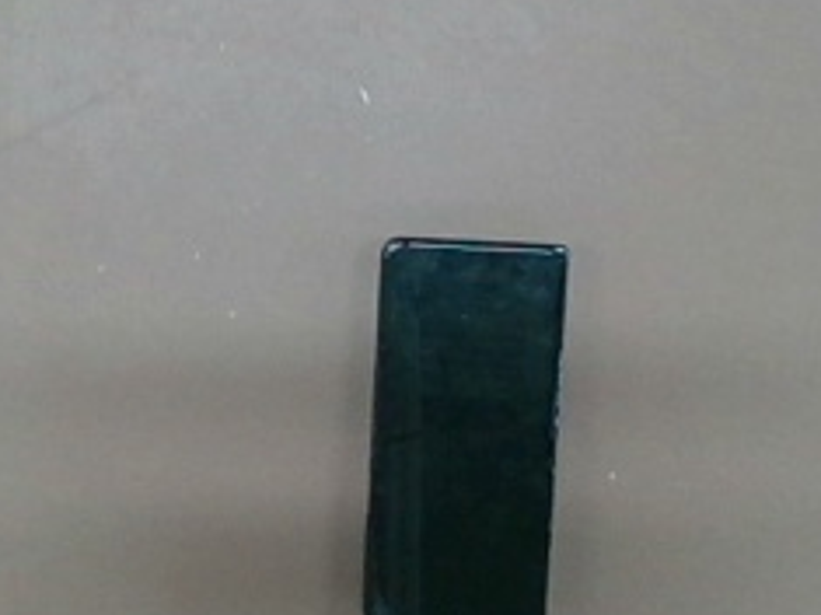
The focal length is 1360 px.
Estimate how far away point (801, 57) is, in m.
0.526
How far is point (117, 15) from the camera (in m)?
0.528
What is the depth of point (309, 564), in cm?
54.4
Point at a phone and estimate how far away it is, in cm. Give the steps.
Location: (462, 438)
Endpoints: (373, 433), (554, 443)
Apparent size = √((554 − 373)² + (443 − 433)²) = 181 px
Actual size ≈ 7.1 cm
Depth = focal length × actual size / apparent size = 1360 × 7.1 / 181 = 53.3 cm
